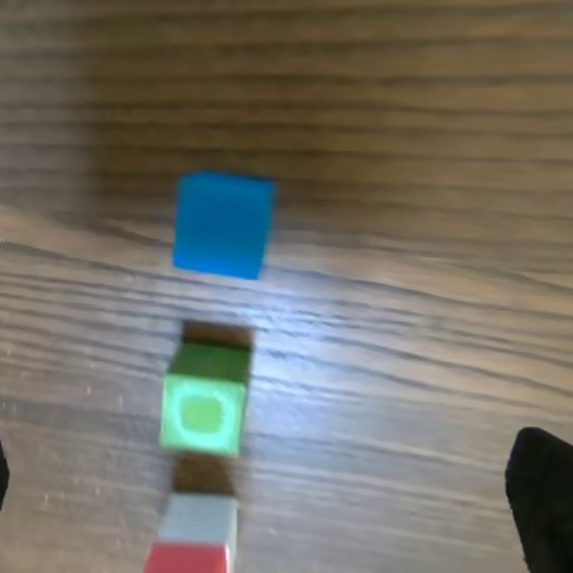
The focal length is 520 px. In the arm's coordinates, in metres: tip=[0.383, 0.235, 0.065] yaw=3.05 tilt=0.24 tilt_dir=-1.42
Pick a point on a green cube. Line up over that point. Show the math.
Green cube: pixel (206, 409)
Going straight down, the gripper lands at: (274, 316)
Error right in the image ~ -0.020 m
Error up in the image ~ -0.023 m
Image right, in the arm's axes = (cos(yaw), sin(yaw)) = (cos(3.05), sin(3.05)) = (-0.996, 0.091)
Image up, in the arm's axes = (-sin(yaw), cos(yaw)) = (-0.091, -0.996)
Move = error right * image right + error up * image up = -0.020 * (-0.996, 0.091) + (-0.023) * (-0.091, -0.996) = (0.022, 0.021) m
Goal = tip + move = (0.383, 0.235) + (0.022, 0.021) = (0.405, 0.256) m
Length of the move = sqrt(0.022**2 + 0.021**2) = 0.030 m
Lined up before moving (within 0.02 m)? 0.030 >= 0.02, so no
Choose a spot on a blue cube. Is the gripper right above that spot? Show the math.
Blue cube: pixel (223, 223)
Going straight down, the gripper lands at: (274, 316)
Error right in the image ~ -0.014 m
Error up in the image ~ 0.036 m
Image right, in the arm's axes = (cos(yaw), sin(yaw)) = (cos(3.05), sin(3.05)) = (-0.996, 0.091)
Image up, in the arm's axes = (-sin(yaw), cos(yaw)) = (-0.091, -0.996)
Move = error right * image right + error up * image up = -0.014 * (-0.996, 0.091) + 0.036 * (-0.091, -0.996) = (0.011, -0.037) m
Goal = tip + move = (0.383, 0.235) + (0.011, -0.037) = (0.394, 0.198) m
Length of the move = sqrt(0.011**2 + (-0.037)**2) = 0.039 m
Lined up (within 0.02 m)? 0.039 >= 0.02, so no
